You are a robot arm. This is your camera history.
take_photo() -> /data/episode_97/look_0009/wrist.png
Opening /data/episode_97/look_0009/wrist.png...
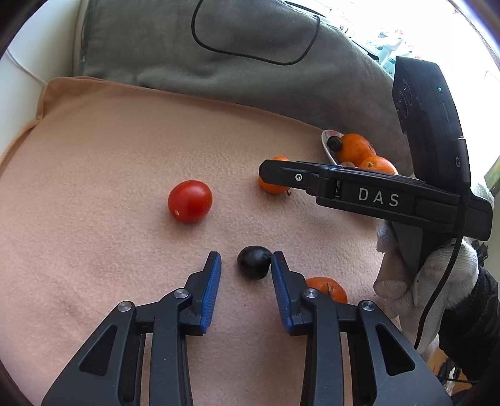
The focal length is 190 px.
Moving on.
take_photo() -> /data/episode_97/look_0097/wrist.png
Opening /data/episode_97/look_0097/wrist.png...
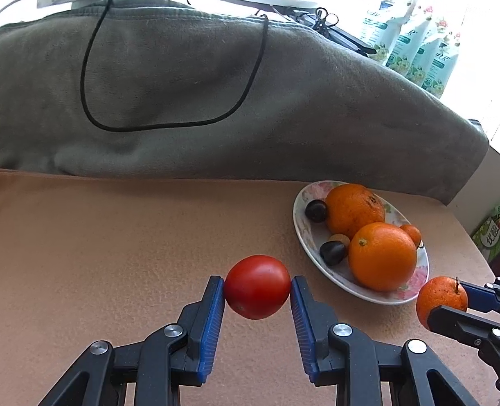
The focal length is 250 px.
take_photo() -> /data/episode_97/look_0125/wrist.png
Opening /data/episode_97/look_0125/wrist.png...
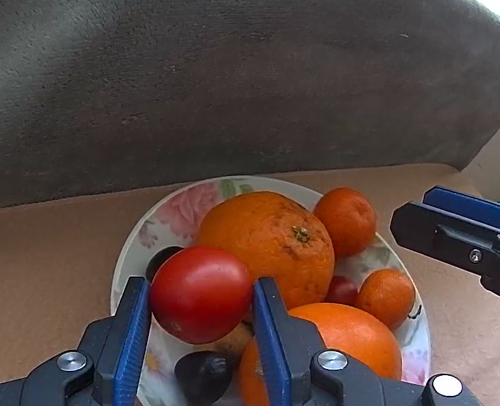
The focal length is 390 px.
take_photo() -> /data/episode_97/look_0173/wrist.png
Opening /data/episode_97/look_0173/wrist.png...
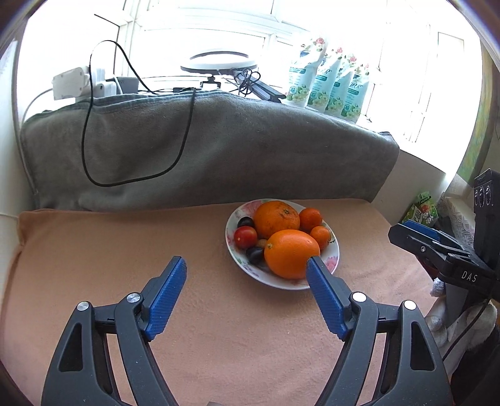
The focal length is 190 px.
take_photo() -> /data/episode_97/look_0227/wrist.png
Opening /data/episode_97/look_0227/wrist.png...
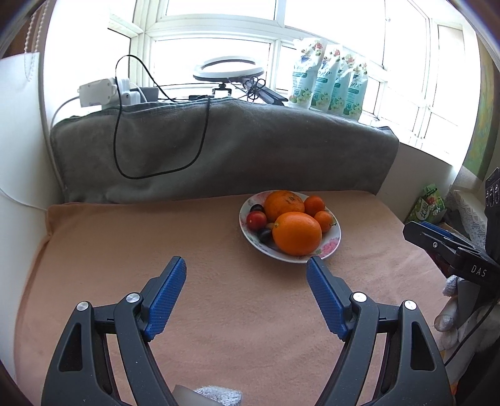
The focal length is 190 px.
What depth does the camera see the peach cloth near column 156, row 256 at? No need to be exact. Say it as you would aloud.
Twenty-seven centimetres.
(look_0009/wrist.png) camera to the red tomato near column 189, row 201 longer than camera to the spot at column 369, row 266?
No.
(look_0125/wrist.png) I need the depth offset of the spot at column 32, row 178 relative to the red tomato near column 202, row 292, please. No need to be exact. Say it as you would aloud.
Six centimetres.
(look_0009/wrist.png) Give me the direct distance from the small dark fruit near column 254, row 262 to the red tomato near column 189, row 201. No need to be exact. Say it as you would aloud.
Six centimetres.
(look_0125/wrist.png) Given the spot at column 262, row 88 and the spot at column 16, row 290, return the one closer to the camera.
The spot at column 16, row 290.
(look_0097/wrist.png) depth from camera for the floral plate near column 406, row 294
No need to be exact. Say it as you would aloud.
Twenty centimetres.
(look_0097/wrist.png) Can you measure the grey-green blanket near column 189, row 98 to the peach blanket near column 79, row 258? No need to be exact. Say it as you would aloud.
Eighteen centimetres.
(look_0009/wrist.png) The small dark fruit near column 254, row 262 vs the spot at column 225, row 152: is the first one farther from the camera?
No.
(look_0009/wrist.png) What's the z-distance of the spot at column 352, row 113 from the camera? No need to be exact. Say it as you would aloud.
Twenty-seven centimetres.
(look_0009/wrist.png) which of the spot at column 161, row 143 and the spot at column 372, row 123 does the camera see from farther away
The spot at column 372, row 123.
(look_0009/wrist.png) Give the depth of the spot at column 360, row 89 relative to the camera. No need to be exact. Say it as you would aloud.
Twenty-three centimetres.
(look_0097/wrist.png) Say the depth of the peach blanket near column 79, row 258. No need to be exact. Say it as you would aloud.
Eighteen centimetres.
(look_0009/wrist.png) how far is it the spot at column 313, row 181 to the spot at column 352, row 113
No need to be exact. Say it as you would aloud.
Twenty-six centimetres.
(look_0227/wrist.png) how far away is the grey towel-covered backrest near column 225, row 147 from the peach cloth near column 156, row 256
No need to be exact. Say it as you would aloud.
Twenty-one centimetres.
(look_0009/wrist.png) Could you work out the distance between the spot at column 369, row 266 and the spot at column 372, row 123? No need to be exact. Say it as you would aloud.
Twenty-eight centimetres.
